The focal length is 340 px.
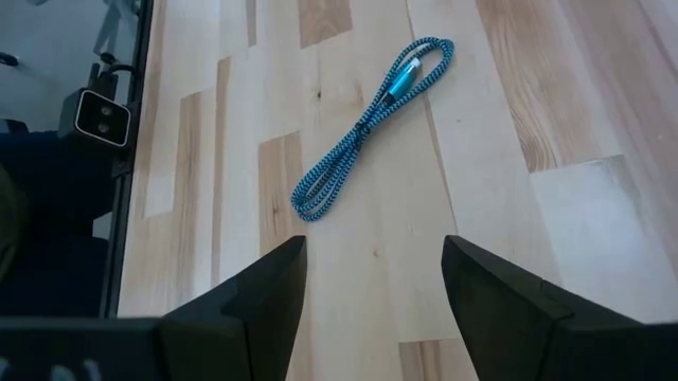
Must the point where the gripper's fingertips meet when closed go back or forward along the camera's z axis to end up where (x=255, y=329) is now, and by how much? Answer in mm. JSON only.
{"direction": "back", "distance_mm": 44}

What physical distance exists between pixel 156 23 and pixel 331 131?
0.922 feet

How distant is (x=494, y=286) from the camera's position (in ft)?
0.238

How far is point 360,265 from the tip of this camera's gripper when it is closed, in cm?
10.4

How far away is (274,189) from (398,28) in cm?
15.0

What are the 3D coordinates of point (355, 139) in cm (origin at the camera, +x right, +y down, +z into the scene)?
(1.0, -3.5, 22.4)

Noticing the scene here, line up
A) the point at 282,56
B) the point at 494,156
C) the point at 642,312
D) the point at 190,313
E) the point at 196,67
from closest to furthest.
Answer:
1. the point at 190,313
2. the point at 642,312
3. the point at 494,156
4. the point at 282,56
5. the point at 196,67

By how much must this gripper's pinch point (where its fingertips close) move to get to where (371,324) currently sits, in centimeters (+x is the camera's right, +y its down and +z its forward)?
(0.7, 5.8, 8.9)

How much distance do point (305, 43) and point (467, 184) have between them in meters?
0.177

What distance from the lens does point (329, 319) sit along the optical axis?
0.683ft

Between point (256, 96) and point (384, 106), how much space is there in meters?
0.119

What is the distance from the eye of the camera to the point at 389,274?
202 millimetres

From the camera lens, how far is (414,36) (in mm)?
242

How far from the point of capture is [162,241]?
11.10 inches

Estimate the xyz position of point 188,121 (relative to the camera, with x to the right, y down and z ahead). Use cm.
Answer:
(-14.0, -6.5, 31.2)

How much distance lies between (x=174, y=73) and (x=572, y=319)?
0.377 meters

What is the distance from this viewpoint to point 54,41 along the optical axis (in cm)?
198.7

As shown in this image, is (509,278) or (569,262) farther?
(569,262)

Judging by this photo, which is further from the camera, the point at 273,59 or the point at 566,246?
the point at 273,59

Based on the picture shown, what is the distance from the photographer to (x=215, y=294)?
0.069m

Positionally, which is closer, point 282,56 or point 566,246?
point 566,246

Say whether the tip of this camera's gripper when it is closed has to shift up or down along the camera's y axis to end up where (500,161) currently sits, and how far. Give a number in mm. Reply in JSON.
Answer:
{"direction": "up", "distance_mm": 36}

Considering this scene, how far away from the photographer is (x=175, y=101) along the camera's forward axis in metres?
0.327

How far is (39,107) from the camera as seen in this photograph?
1.843 m

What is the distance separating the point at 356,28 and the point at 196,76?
0.163 metres

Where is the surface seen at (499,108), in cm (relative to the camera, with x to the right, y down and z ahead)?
(9.5, -5.0, 20.4)

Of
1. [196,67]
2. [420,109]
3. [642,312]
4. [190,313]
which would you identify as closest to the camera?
[190,313]
